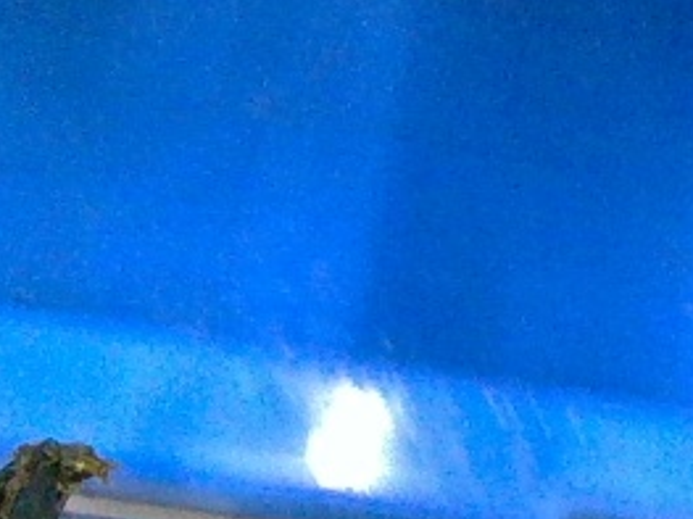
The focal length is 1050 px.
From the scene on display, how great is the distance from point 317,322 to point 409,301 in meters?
0.03

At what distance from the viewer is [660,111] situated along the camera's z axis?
15.87 inches

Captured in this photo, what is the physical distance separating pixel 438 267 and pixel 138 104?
129mm

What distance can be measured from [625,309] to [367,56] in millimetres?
139

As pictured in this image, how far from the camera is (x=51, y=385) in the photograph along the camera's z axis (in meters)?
0.18

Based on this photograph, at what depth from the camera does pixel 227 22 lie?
415 mm

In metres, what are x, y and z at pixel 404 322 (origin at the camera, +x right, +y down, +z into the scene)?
(0.021, 0.022, 0.367)

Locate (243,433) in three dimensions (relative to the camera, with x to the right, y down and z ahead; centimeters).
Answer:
(-1.7, 2.9, 17.8)

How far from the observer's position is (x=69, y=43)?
0.41m

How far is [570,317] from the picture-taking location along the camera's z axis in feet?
1.21

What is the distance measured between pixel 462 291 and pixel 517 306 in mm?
20

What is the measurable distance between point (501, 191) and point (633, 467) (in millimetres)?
222

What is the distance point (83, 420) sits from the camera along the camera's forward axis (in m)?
0.18

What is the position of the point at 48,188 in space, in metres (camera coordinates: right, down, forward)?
(-0.106, -0.026, 0.384)

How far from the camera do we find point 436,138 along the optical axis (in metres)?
0.40

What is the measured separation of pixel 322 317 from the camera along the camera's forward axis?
36.8 cm

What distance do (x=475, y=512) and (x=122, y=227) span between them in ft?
0.77

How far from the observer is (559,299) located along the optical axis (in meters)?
0.37
